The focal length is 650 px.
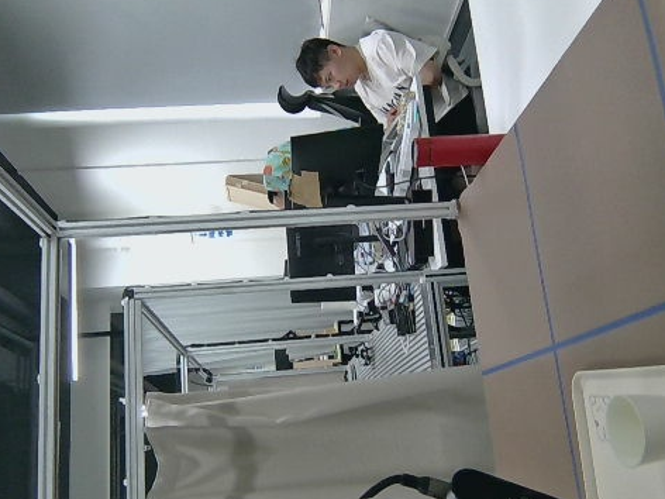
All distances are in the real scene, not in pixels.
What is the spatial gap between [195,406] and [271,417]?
0.23 meters

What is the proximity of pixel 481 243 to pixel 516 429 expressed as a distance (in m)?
0.39

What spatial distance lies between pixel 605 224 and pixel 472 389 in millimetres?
1185

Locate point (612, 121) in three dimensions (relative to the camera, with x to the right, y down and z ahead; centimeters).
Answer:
(36.1, -16.4, 84.1)

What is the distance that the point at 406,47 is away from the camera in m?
2.58

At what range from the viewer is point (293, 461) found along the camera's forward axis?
1.91 meters

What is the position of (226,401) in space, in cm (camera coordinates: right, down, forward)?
(-31.9, 45.5, 194.5)

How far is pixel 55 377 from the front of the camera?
4.485ft

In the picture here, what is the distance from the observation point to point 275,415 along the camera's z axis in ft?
6.34

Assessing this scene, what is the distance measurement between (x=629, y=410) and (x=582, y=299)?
283 mm

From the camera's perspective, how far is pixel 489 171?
4.295 ft

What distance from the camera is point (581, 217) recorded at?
937 millimetres

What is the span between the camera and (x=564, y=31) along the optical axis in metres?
1.17

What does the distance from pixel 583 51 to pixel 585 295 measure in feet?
1.12

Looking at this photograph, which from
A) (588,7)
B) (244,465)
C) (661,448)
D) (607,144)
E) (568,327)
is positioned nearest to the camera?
(661,448)

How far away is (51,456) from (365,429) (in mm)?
919

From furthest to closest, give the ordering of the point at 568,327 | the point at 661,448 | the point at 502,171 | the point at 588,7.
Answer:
the point at 502,171 → the point at 588,7 → the point at 568,327 → the point at 661,448

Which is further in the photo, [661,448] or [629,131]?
[629,131]

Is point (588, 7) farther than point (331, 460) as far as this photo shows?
No

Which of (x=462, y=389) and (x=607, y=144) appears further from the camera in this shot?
(x=462, y=389)

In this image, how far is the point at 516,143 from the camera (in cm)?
116.6

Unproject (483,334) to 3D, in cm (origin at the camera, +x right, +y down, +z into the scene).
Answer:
(33.0, 18.6, 140.6)

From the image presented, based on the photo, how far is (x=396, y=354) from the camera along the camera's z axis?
2552 mm
